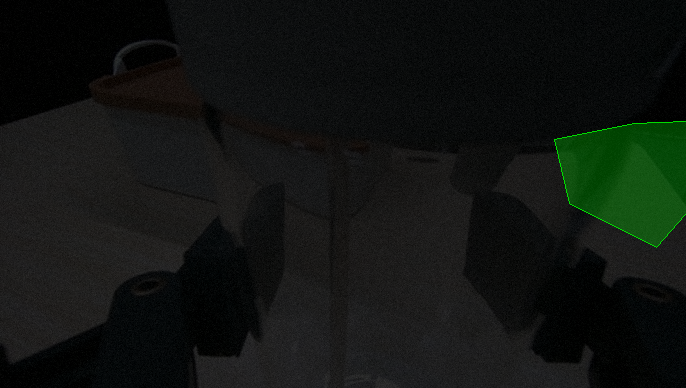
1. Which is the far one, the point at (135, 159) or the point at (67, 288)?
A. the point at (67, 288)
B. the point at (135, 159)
B
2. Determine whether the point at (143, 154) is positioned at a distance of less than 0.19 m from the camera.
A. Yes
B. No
B
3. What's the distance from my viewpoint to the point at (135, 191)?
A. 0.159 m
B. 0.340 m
B
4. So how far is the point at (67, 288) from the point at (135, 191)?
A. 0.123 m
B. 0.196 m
A
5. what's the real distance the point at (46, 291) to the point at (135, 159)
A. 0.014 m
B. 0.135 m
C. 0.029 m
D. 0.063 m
B
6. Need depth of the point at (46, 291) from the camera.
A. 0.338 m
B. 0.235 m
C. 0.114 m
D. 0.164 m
B
